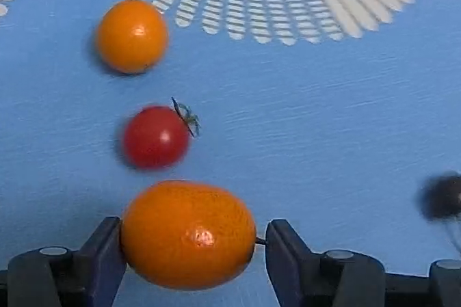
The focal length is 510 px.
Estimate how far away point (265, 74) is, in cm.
27.9
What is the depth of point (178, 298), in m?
0.217
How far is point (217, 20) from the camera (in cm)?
29.5
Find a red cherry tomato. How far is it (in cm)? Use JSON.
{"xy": [157, 136], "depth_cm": 23.4}
